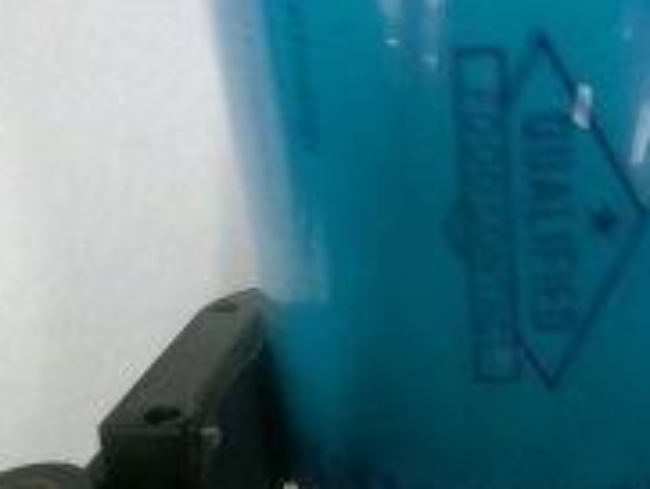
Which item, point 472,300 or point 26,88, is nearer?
point 472,300

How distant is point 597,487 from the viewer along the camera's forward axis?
58 mm

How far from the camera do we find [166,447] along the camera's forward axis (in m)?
0.065

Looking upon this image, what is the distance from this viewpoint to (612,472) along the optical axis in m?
0.058

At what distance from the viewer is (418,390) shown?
59 millimetres

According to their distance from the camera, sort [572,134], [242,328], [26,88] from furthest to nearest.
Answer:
[26,88] > [242,328] > [572,134]

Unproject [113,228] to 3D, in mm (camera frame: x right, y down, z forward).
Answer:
(-36, -2, 143)

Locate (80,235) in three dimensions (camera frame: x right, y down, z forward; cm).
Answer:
(-4.1, -0.1, 14.3)

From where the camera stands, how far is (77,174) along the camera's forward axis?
0.141 metres

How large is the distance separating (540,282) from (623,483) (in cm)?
1.9

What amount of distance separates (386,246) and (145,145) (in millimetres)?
93

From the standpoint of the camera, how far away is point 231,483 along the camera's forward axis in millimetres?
71

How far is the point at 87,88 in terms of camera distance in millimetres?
140

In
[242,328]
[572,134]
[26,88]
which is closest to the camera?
[572,134]

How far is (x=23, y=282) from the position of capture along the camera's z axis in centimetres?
14.3

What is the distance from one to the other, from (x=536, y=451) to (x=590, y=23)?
0.103ft

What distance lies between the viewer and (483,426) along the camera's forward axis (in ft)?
0.190

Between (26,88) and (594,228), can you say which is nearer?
(594,228)

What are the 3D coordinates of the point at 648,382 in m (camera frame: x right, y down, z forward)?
(0.025, 0.010, 0.056)

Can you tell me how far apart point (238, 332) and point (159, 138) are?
6.7cm

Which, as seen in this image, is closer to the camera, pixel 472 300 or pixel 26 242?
pixel 472 300

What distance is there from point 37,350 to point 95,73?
0.049 metres
